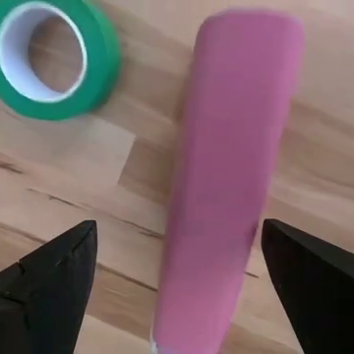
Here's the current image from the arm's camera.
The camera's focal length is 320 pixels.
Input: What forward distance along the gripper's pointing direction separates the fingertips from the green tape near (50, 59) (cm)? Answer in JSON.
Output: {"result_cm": 8.4}
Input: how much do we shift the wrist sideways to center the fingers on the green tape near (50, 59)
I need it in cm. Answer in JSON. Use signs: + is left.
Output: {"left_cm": 6.5}
